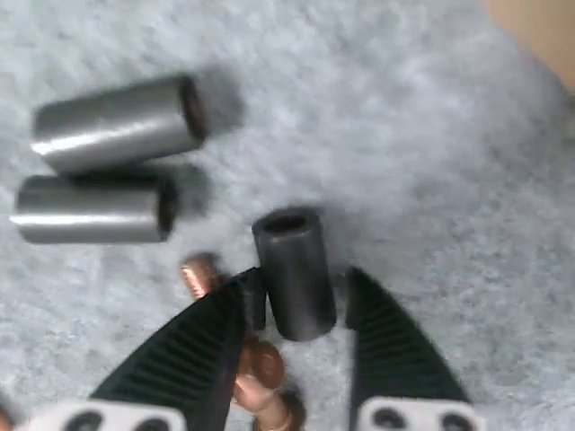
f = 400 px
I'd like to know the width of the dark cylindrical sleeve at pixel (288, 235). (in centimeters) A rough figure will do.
approximately 2 centimeters
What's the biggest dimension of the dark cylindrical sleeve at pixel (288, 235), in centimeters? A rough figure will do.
approximately 4 centimeters
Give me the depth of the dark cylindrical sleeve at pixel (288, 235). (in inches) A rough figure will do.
approximately 4 inches
